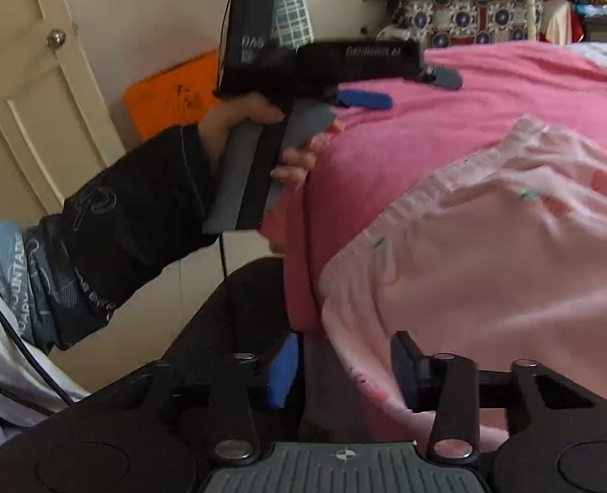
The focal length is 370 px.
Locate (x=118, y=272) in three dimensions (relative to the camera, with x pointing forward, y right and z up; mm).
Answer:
(298, -163, -22)

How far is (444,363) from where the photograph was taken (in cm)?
9.0

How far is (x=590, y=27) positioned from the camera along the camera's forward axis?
3.950 ft

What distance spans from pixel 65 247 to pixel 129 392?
0.908ft

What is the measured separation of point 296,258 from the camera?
34.9 centimetres

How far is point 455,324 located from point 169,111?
136.9 centimetres

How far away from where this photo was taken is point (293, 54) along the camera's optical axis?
228mm

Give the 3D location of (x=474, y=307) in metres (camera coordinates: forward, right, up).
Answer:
(0.193, 0.096, -0.034)

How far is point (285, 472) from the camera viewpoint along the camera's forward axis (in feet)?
0.169

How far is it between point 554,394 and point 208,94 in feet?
4.701

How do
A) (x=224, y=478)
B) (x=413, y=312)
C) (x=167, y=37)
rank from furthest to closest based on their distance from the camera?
1. (x=167, y=37)
2. (x=413, y=312)
3. (x=224, y=478)

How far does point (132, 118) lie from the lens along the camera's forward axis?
1271 mm

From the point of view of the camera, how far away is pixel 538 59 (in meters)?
0.431

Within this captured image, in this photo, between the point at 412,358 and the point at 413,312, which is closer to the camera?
the point at 412,358

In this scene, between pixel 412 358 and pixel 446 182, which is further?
pixel 446 182

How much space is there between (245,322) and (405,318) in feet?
0.642

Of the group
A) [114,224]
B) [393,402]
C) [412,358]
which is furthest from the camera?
[114,224]

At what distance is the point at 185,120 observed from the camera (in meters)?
1.328

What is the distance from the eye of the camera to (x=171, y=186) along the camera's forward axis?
0.285m

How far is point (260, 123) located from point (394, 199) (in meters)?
0.113

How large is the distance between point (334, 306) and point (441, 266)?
0.257ft

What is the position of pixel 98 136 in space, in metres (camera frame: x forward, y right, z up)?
(1.283, -0.827, 0.434)

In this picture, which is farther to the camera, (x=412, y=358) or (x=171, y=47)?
(x=171, y=47)
